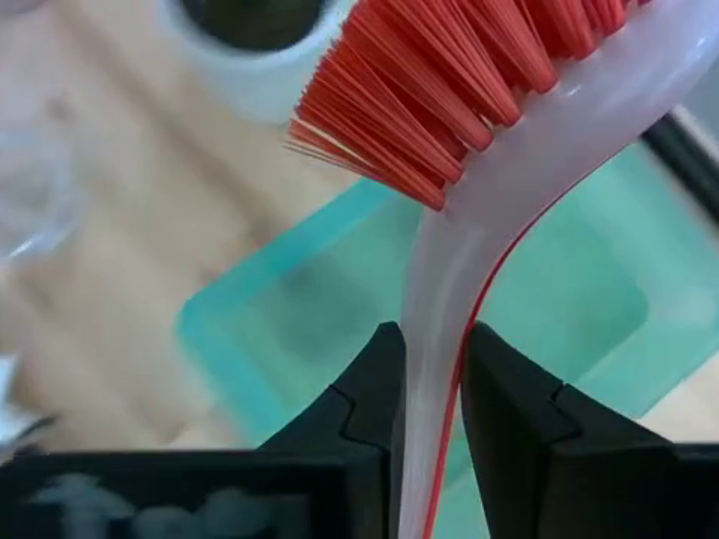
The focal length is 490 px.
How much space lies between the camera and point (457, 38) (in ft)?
0.276

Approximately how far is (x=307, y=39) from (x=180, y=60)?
0.382 ft

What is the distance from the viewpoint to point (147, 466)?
3.5 centimetres

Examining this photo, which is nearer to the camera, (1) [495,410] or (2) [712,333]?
(1) [495,410]

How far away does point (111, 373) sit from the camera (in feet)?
0.958

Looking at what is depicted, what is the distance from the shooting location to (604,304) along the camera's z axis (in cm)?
31.1

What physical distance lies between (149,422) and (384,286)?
158mm

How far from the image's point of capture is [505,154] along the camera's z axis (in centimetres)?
9.5

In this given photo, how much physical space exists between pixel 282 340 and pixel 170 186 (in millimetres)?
116

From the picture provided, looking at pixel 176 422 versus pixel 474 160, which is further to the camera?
pixel 176 422

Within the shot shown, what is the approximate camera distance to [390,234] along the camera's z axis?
0.309m

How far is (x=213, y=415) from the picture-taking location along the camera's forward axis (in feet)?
0.958

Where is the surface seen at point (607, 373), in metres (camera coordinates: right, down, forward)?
(0.162, 0.068, 0.306)

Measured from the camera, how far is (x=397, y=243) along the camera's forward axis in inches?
12.14

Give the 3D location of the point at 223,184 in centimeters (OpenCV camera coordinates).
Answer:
(-8.2, -5.2, 30.6)

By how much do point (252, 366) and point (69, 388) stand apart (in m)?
0.103

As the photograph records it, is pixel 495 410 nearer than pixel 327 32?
Yes

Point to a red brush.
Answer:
(508, 90)
